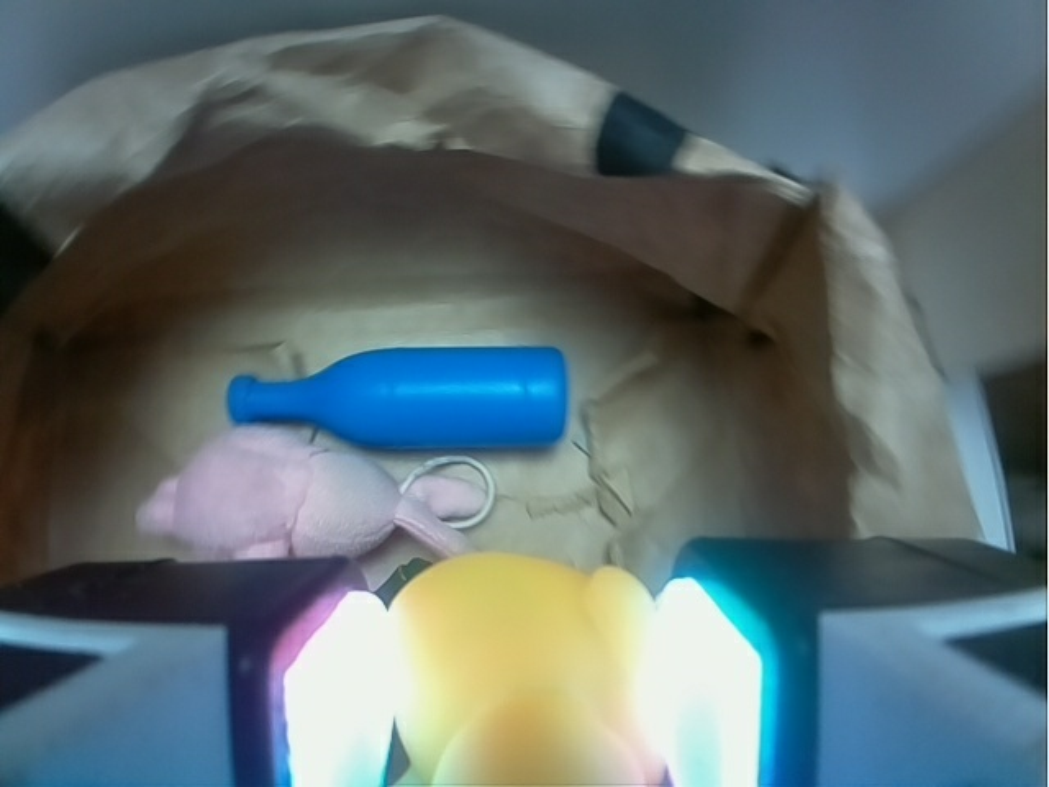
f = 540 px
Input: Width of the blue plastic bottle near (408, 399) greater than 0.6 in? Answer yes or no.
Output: Yes
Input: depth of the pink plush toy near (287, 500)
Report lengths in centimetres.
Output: About 15.1 cm
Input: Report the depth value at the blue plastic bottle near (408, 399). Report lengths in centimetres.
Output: About 17.1 cm
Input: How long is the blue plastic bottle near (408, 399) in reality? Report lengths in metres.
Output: About 0.112 m
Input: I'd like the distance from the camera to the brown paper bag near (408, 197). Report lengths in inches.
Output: About 6.9 in
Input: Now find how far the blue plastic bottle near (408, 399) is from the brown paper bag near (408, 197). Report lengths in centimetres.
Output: About 6.6 cm
